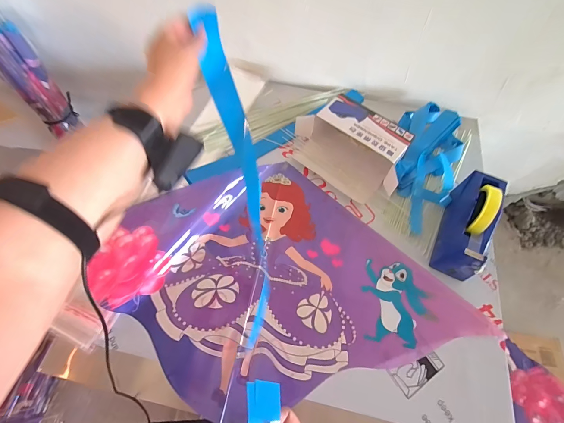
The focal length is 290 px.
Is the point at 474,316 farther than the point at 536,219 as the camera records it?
No

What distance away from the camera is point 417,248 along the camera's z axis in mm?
597

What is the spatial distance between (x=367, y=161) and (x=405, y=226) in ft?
0.586

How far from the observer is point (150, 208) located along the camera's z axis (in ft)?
1.955

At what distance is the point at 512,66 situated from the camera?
2.232ft

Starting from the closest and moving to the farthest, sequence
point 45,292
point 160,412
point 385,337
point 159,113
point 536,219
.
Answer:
point 45,292, point 159,113, point 385,337, point 160,412, point 536,219

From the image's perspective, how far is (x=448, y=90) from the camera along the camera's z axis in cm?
75.3

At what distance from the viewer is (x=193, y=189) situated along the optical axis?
2.008 ft

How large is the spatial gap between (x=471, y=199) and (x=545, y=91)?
417 mm

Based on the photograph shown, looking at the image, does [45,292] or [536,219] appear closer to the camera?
[45,292]

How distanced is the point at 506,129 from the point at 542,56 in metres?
0.199

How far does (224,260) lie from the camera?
0.583 metres

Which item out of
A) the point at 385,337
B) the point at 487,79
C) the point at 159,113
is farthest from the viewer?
the point at 487,79

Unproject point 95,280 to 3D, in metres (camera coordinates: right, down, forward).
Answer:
(-0.343, 0.128, 0.534)

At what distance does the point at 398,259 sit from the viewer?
1.922ft

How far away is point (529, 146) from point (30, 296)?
114.1 centimetres

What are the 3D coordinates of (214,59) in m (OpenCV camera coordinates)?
(-0.095, -0.213, 0.406)

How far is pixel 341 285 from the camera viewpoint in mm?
574

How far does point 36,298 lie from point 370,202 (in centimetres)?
58.3

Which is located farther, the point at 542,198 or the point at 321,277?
the point at 542,198

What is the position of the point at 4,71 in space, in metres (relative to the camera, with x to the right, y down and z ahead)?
(-0.742, -0.374, 0.780)

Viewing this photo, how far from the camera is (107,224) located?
0.274 metres

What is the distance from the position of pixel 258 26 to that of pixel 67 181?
70.2cm
